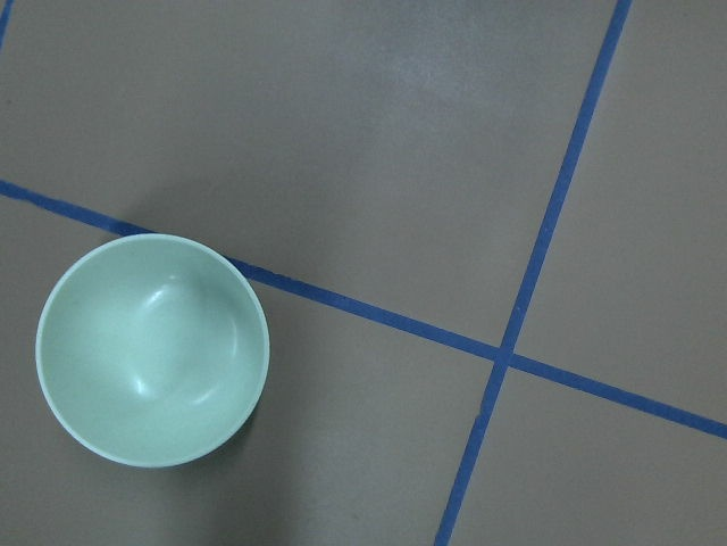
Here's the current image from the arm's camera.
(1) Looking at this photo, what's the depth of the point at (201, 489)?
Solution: 0.36 m
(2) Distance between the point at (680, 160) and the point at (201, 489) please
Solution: 0.41 m
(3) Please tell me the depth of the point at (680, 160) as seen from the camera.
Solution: 0.38 m
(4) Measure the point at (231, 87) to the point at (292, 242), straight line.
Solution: 0.12 m
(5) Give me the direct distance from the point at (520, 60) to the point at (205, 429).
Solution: 0.33 m
